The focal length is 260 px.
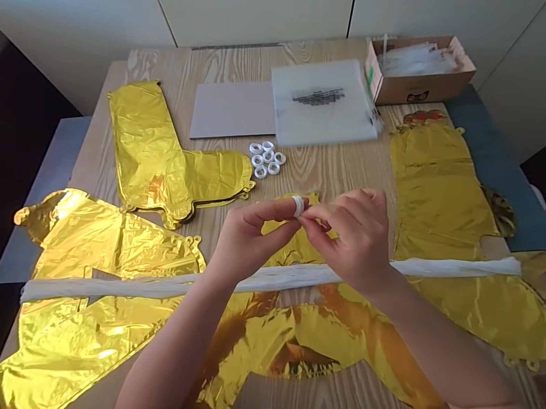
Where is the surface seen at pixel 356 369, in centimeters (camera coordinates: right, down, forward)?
(11.7, 23.2, 36.5)

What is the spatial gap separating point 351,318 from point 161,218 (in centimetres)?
37.1

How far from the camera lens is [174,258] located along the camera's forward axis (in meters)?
0.447

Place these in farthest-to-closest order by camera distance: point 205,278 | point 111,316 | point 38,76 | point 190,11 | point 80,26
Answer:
point 80,26, point 38,76, point 190,11, point 111,316, point 205,278

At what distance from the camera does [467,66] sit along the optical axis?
20.76 inches

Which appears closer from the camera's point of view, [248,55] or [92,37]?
[248,55]

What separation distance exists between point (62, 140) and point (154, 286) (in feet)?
1.497

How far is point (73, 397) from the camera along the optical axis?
14.43 inches

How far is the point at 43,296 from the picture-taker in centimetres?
43.2

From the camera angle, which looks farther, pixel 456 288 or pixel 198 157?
pixel 198 157

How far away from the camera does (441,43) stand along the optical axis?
22.56 inches

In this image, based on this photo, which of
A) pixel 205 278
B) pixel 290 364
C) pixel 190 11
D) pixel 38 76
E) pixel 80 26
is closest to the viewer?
pixel 205 278

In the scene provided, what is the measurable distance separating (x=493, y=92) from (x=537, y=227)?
99.1cm

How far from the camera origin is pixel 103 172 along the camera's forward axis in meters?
0.543

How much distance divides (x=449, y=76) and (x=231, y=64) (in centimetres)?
49.8

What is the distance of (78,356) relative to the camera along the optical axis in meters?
0.394

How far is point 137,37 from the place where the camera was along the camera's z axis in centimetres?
123.0

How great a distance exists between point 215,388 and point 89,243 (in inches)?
12.93

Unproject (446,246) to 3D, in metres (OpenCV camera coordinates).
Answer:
(0.285, 0.069, 0.427)

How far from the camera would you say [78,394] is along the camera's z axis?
1.213ft

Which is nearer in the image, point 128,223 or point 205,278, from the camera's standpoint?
point 205,278

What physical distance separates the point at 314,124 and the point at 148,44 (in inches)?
46.58

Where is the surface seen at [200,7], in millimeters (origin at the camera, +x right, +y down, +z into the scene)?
(-177, -480, 633)
